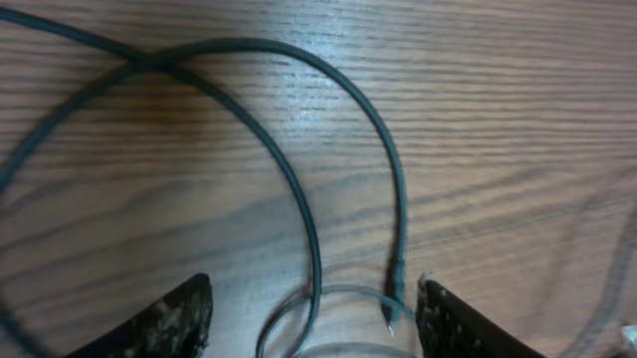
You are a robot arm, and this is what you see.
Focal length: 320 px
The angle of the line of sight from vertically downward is 20 degrees.
